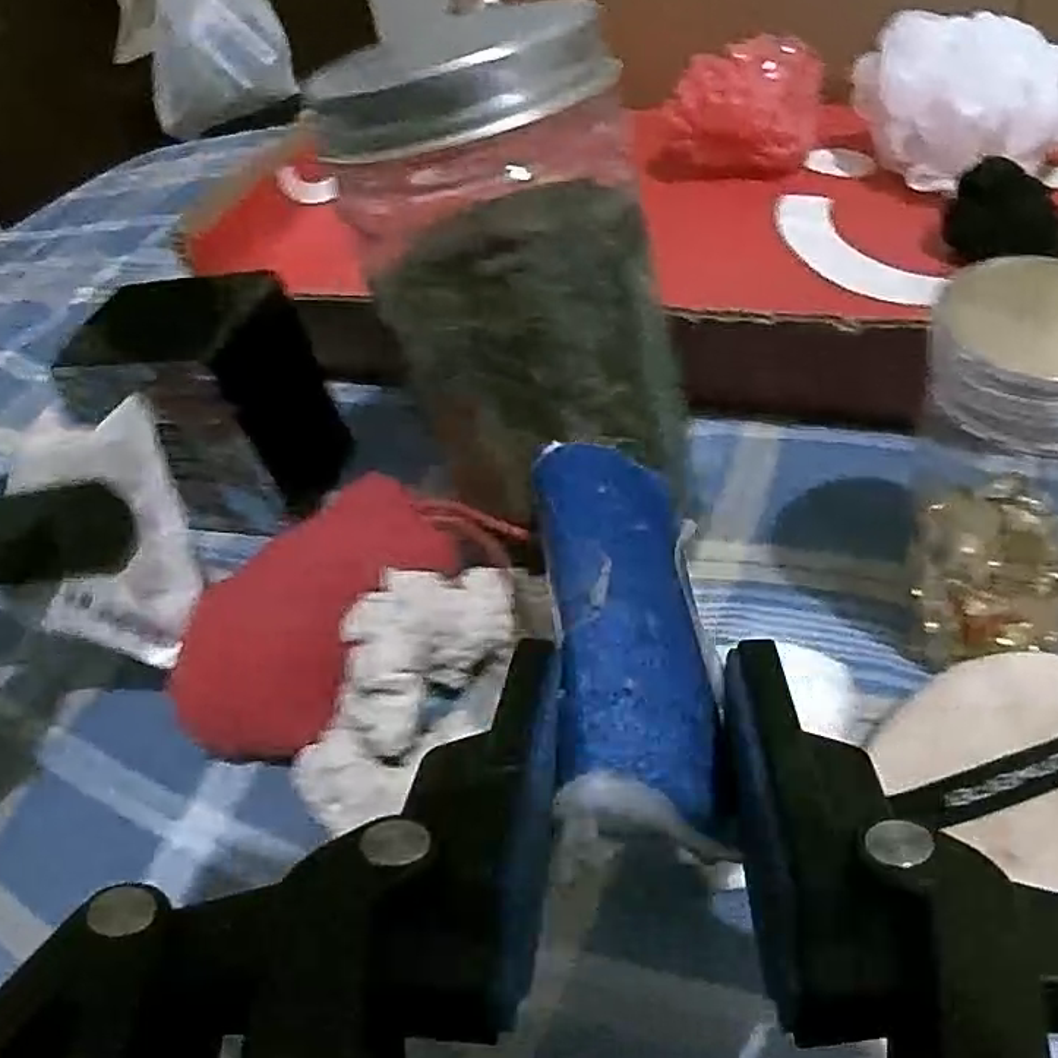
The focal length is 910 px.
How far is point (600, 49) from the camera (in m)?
0.145
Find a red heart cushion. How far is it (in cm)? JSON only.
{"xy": [259, 670], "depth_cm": 17.5}
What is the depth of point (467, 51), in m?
0.132
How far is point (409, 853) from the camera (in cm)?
7.4
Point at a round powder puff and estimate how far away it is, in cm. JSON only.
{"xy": [998, 704], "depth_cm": 15.1}
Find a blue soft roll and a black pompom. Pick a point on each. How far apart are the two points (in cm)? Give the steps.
Blue soft roll: at (641, 710), depth ~ 10.6 cm
Black pompom: at (998, 215), depth ~ 27.7 cm
Offset across the image ~ 16.0 cm
Depth offset = 27.7 - 10.6 = 17.1 cm
Straight-line distance = sqrt(offset across the image**2 + depth offset**2) = sqrt(16.0**2 + 17.1**2) = 23.4 cm
